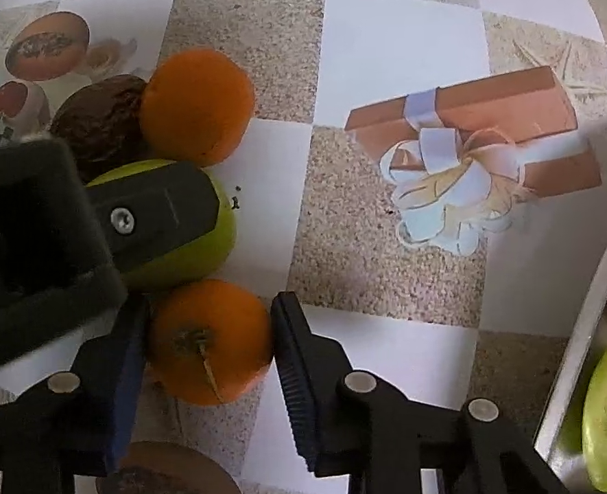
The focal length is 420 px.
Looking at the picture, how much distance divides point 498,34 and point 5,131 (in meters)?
0.218

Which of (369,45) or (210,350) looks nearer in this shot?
(210,350)

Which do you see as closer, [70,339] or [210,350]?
[210,350]

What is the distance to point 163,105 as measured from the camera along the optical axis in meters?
0.114

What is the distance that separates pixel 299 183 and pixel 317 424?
84 millimetres

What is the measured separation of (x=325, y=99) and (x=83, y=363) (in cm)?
11.5

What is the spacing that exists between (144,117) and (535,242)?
0.137 m

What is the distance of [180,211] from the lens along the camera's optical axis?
0.095 m

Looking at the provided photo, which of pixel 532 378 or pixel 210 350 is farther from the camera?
pixel 532 378

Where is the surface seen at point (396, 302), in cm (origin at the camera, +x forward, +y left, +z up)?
(13.2, -3.0, -1.8)

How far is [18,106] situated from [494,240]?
0.668 ft

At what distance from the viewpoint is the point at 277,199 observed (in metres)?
0.139

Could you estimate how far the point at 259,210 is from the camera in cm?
13.9

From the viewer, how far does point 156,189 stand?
0.275ft

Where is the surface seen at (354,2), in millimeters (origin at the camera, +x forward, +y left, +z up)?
(148, -25, 95)

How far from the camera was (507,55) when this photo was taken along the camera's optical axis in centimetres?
14.1

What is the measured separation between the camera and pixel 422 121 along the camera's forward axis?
14.1cm

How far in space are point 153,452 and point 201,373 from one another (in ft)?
0.157

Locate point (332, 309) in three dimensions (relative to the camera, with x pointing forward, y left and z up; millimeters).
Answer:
(133, -10, -20)

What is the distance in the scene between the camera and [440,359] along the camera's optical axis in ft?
0.420

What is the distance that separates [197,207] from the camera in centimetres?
10.0
